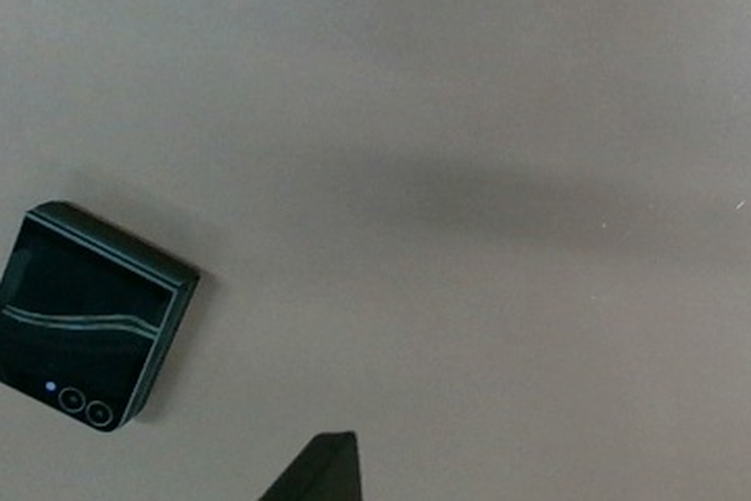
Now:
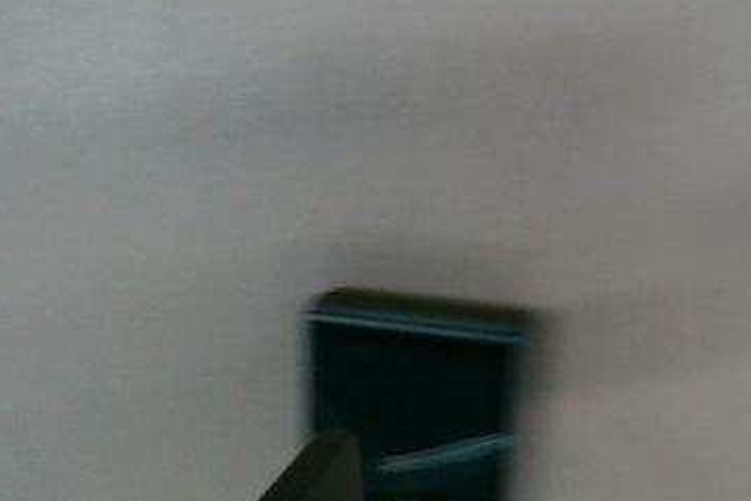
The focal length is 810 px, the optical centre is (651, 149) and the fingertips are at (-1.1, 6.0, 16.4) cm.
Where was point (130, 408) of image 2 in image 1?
out of view
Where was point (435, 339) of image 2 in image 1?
[118, 268]
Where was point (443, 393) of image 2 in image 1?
[111, 309]
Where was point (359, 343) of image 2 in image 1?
[63, 251]
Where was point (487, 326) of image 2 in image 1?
[164, 274]
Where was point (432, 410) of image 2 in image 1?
[99, 318]
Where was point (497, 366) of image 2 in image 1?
[158, 306]
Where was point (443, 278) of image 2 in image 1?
[149, 225]
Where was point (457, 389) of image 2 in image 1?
[123, 310]
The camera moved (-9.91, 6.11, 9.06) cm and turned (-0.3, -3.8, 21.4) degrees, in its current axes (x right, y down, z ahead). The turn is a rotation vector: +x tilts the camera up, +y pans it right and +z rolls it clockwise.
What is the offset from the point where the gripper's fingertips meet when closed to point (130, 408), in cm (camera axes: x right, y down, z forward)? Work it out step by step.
Same point in image 1: out of view, so can't triangulate
Depth by eye ~ 28.6 cm
Right of the camera ~ -18.7 cm
Down from the camera ~ 9.3 cm
From the fingertips = (right, down, depth) - fingertips = (-18.7, 9.3, 28.6) - (-1.1, 6.0, 16.4) = (-17.6, 3.3, 12.2) cm
Between the fingers? no
